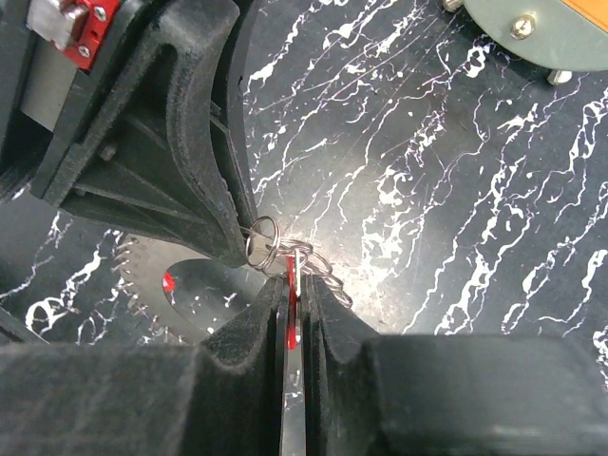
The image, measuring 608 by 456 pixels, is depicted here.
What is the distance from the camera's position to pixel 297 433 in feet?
1.17

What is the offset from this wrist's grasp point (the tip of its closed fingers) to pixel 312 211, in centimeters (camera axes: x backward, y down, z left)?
(-24.1, -3.8, -1.6)

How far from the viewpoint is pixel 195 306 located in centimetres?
36.2

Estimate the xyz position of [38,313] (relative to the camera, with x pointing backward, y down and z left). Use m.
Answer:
(-0.345, 0.077, 0.249)

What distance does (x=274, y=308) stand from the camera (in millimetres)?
105

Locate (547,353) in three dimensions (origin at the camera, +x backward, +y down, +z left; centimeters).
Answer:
(-3.3, 1.1, -2.2)

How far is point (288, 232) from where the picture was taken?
384 millimetres

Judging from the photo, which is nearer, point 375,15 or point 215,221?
point 215,221

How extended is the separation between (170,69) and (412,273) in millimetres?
345

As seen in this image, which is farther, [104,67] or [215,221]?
[215,221]

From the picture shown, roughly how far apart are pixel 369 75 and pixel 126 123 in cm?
36.5

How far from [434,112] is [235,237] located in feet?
1.15

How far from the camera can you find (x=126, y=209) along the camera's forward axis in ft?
0.49

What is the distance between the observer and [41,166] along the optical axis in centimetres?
11.6

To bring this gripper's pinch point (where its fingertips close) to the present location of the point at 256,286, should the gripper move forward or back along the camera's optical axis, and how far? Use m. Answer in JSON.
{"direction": "forward", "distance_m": 0.223}

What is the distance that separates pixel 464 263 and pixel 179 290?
0.974ft

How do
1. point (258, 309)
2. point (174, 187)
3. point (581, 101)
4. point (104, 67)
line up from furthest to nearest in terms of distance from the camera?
point (581, 101) → point (174, 187) → point (258, 309) → point (104, 67)

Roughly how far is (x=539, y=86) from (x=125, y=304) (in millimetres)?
523

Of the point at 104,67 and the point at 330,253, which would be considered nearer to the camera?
the point at 104,67

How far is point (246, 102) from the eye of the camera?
39.9 cm

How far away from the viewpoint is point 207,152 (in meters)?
0.12

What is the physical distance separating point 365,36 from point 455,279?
29.2 cm

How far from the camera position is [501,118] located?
43.3 centimetres

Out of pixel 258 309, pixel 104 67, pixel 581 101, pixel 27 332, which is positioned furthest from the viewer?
pixel 581 101

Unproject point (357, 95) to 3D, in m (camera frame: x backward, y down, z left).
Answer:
(-0.415, -0.152, -0.059)

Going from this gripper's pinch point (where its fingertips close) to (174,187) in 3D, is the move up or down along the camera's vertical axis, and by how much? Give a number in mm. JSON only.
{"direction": "up", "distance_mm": 33}

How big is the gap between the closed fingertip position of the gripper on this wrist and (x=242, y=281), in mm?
230
